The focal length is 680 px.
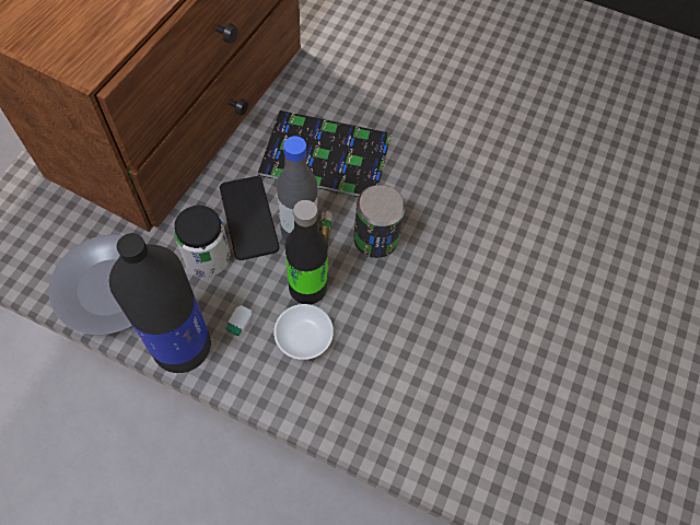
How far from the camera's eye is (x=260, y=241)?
1094 mm

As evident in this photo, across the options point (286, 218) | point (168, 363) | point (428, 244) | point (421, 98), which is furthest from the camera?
point (421, 98)

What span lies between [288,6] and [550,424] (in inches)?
31.69

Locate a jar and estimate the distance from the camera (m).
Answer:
(201, 241), 0.977 m

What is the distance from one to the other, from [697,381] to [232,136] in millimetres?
855

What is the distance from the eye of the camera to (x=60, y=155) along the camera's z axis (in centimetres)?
102.2

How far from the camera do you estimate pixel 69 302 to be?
1.03 metres

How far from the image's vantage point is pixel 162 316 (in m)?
0.82

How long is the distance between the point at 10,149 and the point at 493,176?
1.65 m

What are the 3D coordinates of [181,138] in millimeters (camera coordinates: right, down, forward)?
(-258, -190, 1035)

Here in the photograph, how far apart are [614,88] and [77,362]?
1484 mm

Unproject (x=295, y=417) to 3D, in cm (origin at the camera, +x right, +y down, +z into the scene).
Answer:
(-7.8, 22.3, 97.3)

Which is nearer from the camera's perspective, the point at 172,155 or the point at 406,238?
the point at 172,155

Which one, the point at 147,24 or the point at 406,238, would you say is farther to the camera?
the point at 406,238

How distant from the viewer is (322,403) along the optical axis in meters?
0.98

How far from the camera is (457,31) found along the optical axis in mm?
1340

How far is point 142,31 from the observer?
863mm

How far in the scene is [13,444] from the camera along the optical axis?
172.7 cm

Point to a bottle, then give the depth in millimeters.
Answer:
[294,183], 957 millimeters

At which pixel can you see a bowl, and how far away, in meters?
(303, 331), 1.030 meters

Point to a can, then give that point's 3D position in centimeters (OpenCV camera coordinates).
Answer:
[378,220], at (4.3, -6.2, 100.3)
